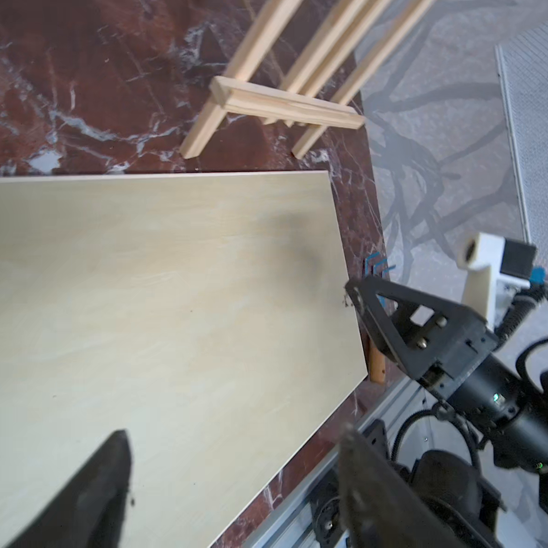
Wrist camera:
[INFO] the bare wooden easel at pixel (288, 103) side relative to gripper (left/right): right
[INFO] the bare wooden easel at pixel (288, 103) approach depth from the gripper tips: 23.8 cm
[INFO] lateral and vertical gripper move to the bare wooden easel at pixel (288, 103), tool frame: 4.8 cm right, then 8.6 cm up
